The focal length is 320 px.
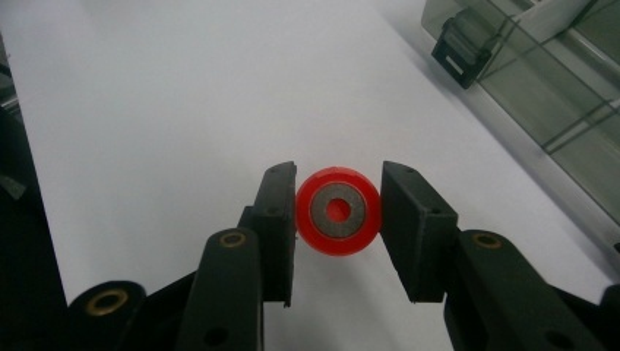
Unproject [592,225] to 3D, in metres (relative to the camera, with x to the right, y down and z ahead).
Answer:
(0.123, 0.022, 0.137)

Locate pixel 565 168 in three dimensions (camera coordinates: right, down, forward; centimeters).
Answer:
(11.6, -0.3, 14.3)

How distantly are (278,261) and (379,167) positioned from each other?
0.314 feet

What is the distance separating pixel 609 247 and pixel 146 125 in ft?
0.75

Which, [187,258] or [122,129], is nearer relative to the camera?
[187,258]

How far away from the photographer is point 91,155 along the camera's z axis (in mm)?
172

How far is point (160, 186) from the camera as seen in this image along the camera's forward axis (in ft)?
0.53

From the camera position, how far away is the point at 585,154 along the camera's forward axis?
12.9 cm

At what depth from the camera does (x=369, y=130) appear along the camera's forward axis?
163 millimetres

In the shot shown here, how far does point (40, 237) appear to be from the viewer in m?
0.16

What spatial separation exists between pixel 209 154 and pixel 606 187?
178 millimetres

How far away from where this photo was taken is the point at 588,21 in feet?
0.53

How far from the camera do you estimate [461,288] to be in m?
0.07

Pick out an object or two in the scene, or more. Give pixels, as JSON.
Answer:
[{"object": "ring-shaped wheel", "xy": [337, 211]}]

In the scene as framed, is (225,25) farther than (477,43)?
Yes

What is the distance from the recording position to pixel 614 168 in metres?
0.12
